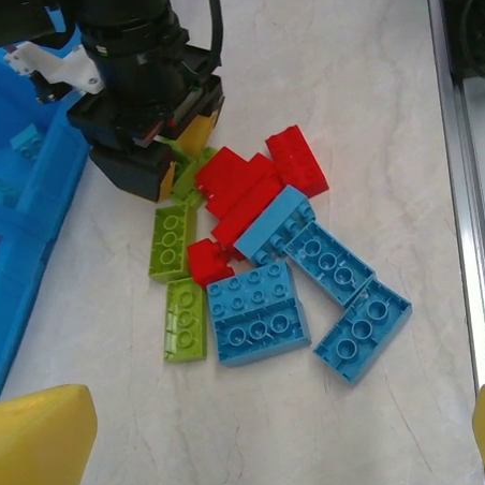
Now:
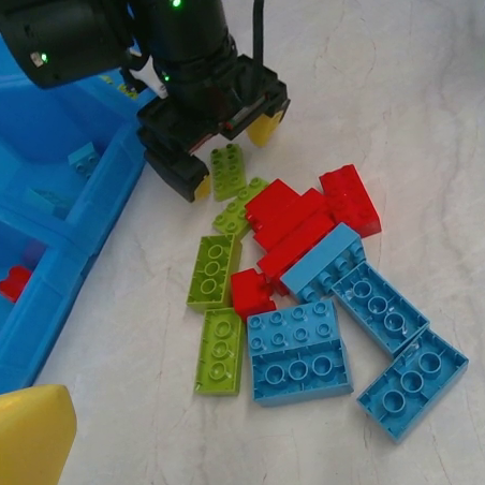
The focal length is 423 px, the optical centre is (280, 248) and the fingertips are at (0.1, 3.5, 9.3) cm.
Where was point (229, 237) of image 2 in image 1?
[182, 207]
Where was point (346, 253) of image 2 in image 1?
[294, 214]
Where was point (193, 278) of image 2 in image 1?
[152, 251]
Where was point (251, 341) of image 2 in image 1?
[212, 308]
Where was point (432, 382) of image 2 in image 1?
[381, 327]
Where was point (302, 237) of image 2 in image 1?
[251, 203]
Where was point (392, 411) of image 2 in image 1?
[346, 358]
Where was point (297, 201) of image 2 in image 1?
[245, 167]
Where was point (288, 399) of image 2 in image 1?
[251, 358]
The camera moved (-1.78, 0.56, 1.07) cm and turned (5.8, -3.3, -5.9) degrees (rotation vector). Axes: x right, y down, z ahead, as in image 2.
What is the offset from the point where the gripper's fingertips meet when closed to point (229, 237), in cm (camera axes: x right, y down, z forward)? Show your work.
In image 1: (182, 207)
Lens distortion: small
With the camera's turn undone = (182, 207) rotated by (-5.8, 3.3, 5.9) degrees = (210, 242)
Disparity in x = 210 − 229 = -19 px
Pixels from centre = 210 − 280 = -70 px
Depth = (focal length × move right − pixels from centre × move ahead) / disparity = (423 × (-1.78) − (-70) × 1.07) / (-19) = (-752.94 − (-74.9)) / (-19) = -678.04 / (-19) = 35.7 cm
Right of the camera = (x − centre x) × depth / focal length = (229 − 280) × 35.7 / 423 = -4.3 cm
Down from the camera = (y − centre y) × depth / focal length = (237 − 248) × 35.7 / 423 = -0.9 cm
From the fingertips = (right, down, depth) − fingertips = (-4.3, -0.9, 35.7) − (0.1, 3.5, 9.3) = (-4.4, -4.4, 26.4) cm
Between the fingers? no
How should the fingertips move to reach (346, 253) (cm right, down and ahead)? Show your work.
In image 1: (294, 214)
Lens distortion: small
With the camera's turn undone = (294, 214) rotated by (-5.8, 3.3, 5.9) degrees = (320, 260)
Disparity in x = 320 − 346 = -26 px
Pixels from centre = 320 − 280 = 40 px
Depth = (focal length × move right − pixels from centre × move ahead) / disparity = (423 × (-1.78) − 40 × 1.07) / (-26) = (-752.94 − 42.8) / (-26) = -795.74 / (-26) = 30.6 cm
Right of the camera = (x − centre x) × depth / focal length = (346 − 280) × 30.6 / 423 = 4.8 cm
Down from the camera = (y − centre y) × depth / focal length = (253 − 248) × 30.6 / 423 = 0.4 cm
From the fingertips = (right, down, depth) − fingertips = (4.8, 0.4, 30.6) − (0.1, 3.5, 9.3) = (4.7, -3.1, 21.3) cm
Between the fingers? no
